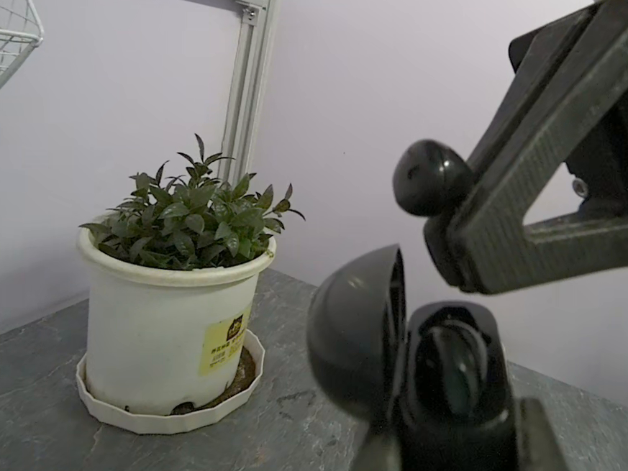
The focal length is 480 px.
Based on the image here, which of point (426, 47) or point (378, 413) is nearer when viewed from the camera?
point (378, 413)

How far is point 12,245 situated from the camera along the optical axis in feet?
2.04

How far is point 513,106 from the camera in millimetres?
100

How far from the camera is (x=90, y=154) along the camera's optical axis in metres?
0.66

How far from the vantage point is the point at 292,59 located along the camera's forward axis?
0.80 meters

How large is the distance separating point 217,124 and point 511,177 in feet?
2.56

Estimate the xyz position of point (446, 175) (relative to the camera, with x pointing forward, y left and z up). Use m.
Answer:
(0.089, -0.025, 0.011)

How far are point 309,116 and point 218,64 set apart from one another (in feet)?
0.50

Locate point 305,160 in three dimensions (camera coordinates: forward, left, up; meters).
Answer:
(0.822, 0.010, 0.118)

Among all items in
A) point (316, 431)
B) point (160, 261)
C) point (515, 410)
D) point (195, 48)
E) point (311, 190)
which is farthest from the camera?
point (311, 190)

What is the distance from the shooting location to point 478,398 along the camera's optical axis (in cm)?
8.3

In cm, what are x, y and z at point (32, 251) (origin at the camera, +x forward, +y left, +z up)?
(64.2, 29.5, -0.8)

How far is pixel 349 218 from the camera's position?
0.81 meters

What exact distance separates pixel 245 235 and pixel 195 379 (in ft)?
0.42

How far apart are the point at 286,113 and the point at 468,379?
770 millimetres

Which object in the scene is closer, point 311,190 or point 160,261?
point 160,261

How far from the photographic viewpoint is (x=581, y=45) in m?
0.09

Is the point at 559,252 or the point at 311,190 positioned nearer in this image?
the point at 559,252

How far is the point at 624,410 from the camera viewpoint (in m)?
0.59

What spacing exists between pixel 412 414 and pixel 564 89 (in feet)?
0.21

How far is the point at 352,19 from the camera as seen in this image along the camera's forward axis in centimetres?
73.3

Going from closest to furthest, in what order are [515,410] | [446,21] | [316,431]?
[515,410] < [316,431] < [446,21]

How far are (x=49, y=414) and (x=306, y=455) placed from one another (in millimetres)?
218
